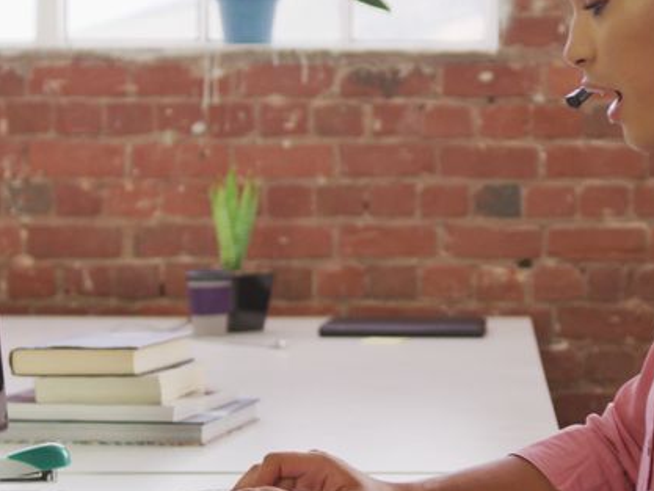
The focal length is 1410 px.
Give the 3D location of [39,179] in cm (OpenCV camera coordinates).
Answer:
(-66, -15, 339)

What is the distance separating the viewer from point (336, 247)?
3316mm

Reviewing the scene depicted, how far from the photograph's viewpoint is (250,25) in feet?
10.9

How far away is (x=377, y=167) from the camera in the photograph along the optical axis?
3297 mm

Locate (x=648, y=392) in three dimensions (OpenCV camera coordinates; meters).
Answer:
(0.34, 0.16, 1.48)

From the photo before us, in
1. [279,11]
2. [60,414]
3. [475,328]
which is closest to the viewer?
[60,414]

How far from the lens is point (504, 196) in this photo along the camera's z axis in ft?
10.7

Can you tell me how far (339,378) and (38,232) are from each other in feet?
4.26

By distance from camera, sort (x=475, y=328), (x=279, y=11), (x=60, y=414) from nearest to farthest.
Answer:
(x=60, y=414) → (x=475, y=328) → (x=279, y=11)

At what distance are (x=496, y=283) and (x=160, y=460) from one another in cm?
169

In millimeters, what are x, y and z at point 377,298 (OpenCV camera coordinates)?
(118, 125, 3309)

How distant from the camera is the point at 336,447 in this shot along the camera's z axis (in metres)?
1.75

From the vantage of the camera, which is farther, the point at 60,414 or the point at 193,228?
the point at 193,228

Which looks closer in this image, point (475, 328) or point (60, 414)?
point (60, 414)

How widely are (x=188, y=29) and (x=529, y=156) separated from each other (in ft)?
2.92

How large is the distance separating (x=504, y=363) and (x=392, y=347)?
0.32m

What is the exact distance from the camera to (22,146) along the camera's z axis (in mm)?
3378

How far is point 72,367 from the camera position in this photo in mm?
1823

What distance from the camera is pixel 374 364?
2.48 meters

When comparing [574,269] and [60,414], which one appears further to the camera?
[574,269]

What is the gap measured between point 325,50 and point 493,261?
2.05 feet

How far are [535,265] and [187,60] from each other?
3.08 ft

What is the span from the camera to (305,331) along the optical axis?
2.99m
